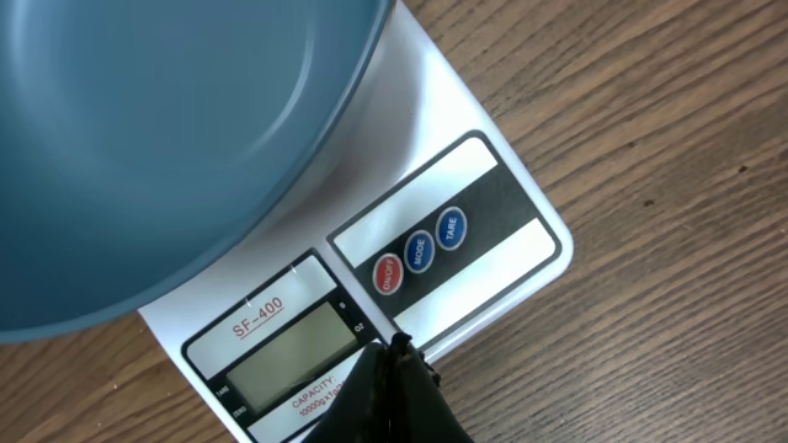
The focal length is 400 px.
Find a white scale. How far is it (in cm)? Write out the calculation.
Position in the image: (414, 238)
Opposite edges: (179, 367), (495, 126)
Span in the image = sqrt((495 - 179)**2 + (367 - 126)**2) = 397 px
Actual span ~ 15.1 cm
Distance = focal length * actual span / span in the image = 400 * 15.1 / 397 = 15.2 cm
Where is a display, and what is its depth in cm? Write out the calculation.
Position in the image: (283, 367)
Opposite edges: (276, 336), (310, 382)
Span in the image = sqrt((310 - 276)**2 + (382 - 336)**2) = 57 px
Actual span ~ 2.2 cm
Distance = focal length * actual span / span in the image = 400 * 2.2 / 57 = 15.4 cm
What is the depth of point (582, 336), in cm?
15.8
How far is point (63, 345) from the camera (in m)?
0.185
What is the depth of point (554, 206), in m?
0.160
